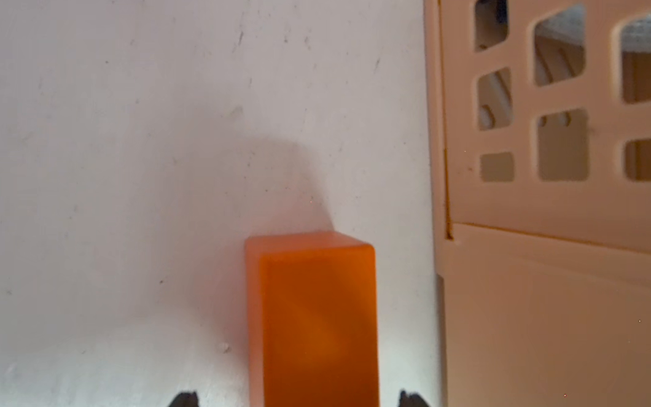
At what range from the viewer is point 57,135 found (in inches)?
4.14

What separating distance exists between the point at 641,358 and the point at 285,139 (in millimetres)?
93

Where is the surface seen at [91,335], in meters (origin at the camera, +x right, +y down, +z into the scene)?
(-0.065, 0.034, 0.111)

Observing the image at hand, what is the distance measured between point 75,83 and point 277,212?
6.6 cm

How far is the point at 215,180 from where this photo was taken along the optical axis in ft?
0.391

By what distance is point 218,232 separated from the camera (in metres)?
0.120

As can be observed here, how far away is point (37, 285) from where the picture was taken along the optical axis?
0.346 ft

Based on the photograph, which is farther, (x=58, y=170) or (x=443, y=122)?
(x=443, y=122)

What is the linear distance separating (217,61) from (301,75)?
0.026 m

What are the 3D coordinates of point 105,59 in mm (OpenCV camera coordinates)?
(-61, -38, 108)

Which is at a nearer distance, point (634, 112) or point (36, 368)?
point (634, 112)

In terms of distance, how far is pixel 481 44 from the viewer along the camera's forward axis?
0.121 metres

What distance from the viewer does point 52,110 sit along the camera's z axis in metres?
0.104

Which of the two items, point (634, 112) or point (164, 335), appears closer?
point (634, 112)

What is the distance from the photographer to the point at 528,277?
104mm

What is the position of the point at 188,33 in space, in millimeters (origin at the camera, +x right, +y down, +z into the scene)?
(-40, -46, 115)

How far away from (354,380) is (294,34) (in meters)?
0.093

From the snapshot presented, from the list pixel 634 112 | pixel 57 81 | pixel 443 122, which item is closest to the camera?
pixel 634 112

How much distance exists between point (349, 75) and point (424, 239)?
56 millimetres

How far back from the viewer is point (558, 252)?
0.310ft

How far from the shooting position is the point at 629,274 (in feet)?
0.263

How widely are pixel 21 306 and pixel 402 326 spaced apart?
11.3 centimetres

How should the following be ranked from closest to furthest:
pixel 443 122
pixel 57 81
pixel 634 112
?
1. pixel 634 112
2. pixel 57 81
3. pixel 443 122
